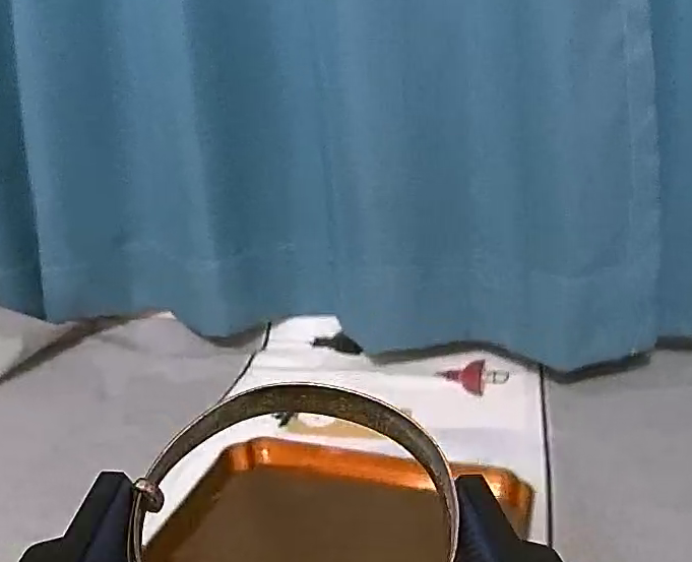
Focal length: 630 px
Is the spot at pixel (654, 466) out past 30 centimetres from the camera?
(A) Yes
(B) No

(A) Yes

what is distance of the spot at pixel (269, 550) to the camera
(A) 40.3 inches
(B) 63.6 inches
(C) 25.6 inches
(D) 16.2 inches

(D) 16.2 inches

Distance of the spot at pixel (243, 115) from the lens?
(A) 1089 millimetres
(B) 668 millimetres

(B) 668 millimetres

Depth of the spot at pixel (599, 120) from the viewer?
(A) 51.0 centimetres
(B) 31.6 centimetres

(A) 51.0 centimetres

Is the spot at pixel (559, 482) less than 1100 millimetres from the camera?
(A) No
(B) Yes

(B) Yes

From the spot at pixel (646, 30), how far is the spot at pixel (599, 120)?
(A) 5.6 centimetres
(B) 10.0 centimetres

(B) 10.0 centimetres

